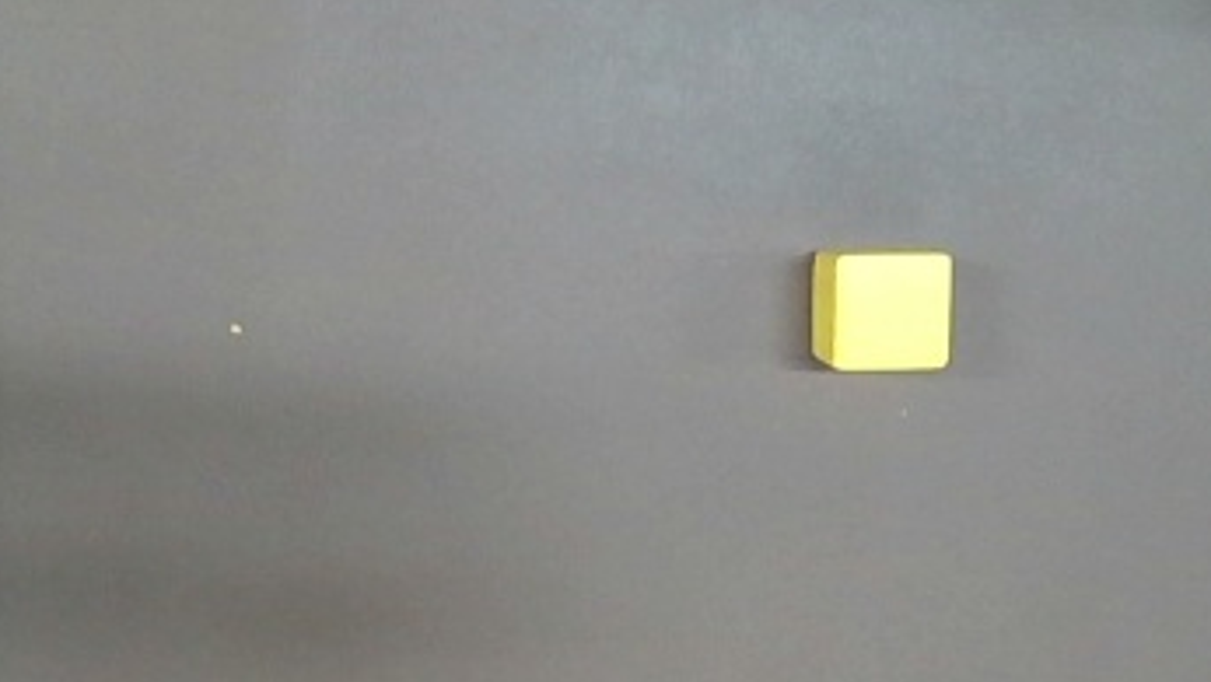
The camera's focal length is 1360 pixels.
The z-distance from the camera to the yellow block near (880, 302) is 0.58m.
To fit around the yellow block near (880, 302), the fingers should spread 0.06m.
